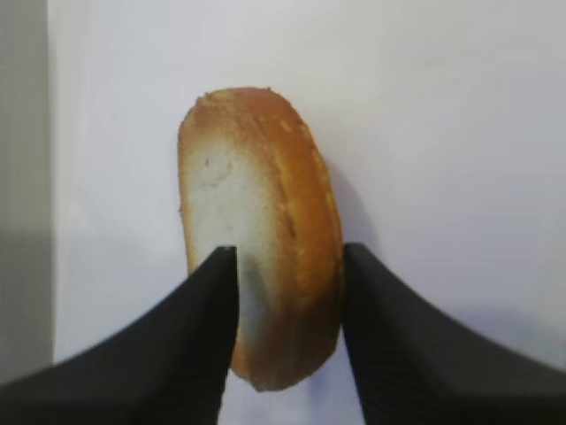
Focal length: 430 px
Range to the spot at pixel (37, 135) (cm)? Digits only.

19.4

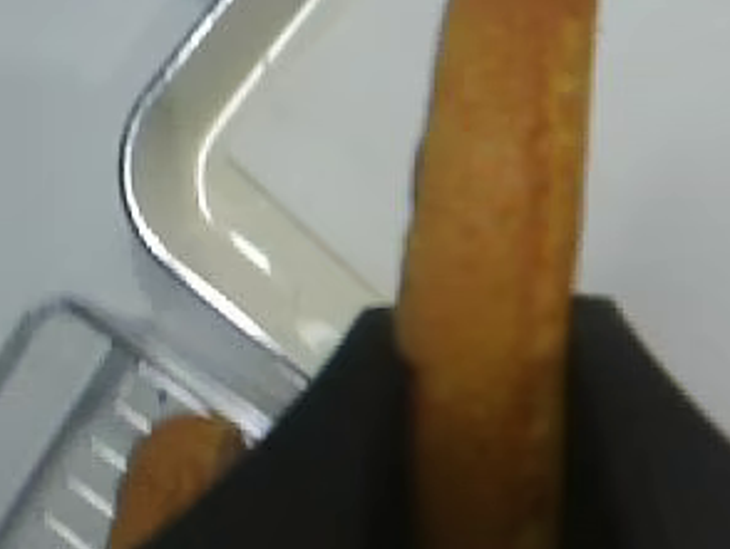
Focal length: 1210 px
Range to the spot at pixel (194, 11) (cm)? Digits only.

32.2

